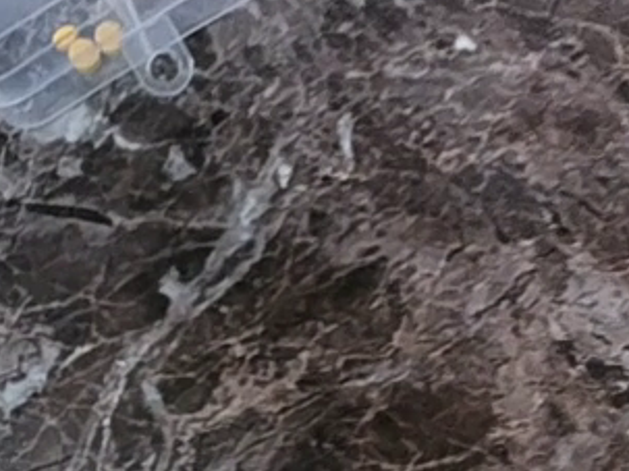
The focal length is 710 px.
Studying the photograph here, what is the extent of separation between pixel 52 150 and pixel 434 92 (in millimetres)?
72

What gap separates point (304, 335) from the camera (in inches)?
4.66

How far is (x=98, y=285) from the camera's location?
4.72 inches

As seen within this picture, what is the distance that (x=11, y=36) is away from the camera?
4.72 inches

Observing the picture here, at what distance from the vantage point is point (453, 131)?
0.423 feet

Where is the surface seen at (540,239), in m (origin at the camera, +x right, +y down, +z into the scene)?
(0.041, 0.000, 0.124)

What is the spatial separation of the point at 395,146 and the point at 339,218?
0.057 ft

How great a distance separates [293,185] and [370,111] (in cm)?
2.0

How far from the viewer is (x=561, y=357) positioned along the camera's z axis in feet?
0.387

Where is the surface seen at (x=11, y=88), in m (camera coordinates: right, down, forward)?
(-0.053, -0.027, 0.116)

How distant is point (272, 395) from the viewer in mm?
115

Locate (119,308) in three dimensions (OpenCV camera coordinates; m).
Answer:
(-0.034, 0.012, 0.119)

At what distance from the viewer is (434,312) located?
0.120 m

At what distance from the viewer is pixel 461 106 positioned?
0.428 feet

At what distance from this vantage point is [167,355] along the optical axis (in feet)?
0.383

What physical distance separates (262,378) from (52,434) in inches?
1.48

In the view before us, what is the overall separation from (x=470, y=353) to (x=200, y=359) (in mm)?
46
